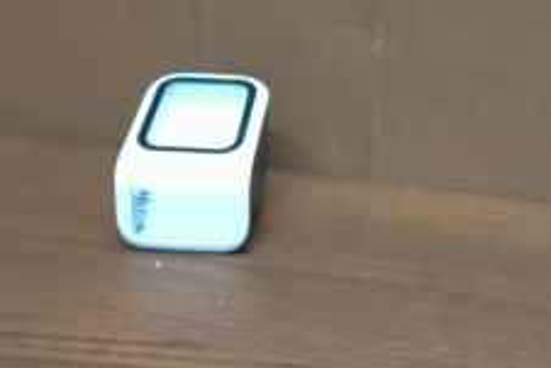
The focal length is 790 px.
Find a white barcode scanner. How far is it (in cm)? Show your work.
Pixel: (191, 154)
Edge pixels: (118, 158), (264, 165)
Apparent size = sqrt((264 - 118)**2 + (165 - 158)**2) = 146 px
Real size ~ 9.6 cm
Distance from the camera = focal length * real size / apparent size = 790 * 9.6 / 146 = 51.9 cm
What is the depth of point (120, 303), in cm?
47.5
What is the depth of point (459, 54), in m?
0.604
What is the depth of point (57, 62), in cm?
69.7
